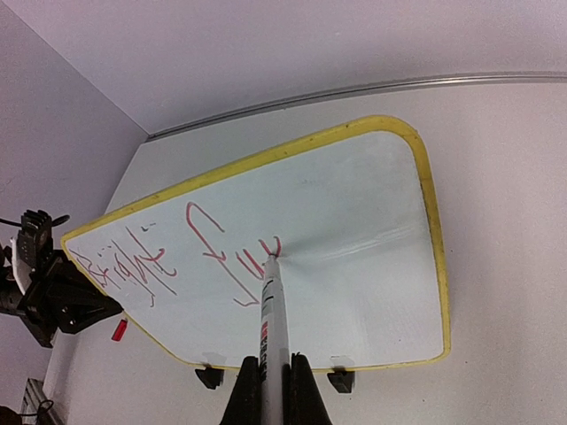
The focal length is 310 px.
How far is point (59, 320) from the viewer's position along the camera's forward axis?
25.7 centimetres

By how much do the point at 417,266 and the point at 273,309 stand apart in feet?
0.28

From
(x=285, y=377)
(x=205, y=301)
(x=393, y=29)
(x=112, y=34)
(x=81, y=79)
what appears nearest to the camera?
(x=285, y=377)

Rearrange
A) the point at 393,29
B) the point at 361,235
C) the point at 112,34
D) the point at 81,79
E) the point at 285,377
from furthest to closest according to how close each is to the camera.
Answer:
1. the point at 81,79
2. the point at 112,34
3. the point at 393,29
4. the point at 361,235
5. the point at 285,377

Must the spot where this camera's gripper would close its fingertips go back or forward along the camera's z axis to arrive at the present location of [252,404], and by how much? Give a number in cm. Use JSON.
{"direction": "back", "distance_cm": 2.8}

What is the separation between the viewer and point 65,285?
25.3cm

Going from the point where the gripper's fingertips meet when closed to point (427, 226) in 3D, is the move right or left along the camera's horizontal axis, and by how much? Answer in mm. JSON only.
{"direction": "right", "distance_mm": 71}

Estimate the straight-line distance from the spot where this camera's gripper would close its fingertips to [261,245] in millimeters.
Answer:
84

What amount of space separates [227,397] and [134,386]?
0.18 meters

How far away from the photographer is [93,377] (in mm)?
431

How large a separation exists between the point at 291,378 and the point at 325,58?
0.48 meters

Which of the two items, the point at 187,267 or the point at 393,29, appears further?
the point at 393,29

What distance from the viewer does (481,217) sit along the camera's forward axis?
0.27 meters

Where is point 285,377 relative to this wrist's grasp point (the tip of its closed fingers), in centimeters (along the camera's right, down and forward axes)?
(0.0, -0.4, -1.5)

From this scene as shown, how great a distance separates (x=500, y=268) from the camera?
0.763 feet

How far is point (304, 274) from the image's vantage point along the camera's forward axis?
0.18 metres

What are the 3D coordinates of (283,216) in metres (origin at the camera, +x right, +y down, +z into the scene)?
(0.003, 0.002, 0.153)

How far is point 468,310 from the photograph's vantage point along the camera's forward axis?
23.3cm

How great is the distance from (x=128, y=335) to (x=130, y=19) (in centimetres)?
56.1

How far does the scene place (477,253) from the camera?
0.25m

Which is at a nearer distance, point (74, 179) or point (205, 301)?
point (205, 301)

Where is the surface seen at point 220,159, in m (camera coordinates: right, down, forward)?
(-0.102, -0.095, 0.536)

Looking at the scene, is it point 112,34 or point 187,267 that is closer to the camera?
point 187,267

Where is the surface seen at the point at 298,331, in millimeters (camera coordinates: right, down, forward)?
(16, 91, 221)

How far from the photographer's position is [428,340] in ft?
0.64

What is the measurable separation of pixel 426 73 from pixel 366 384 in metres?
0.43

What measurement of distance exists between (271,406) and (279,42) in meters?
0.49
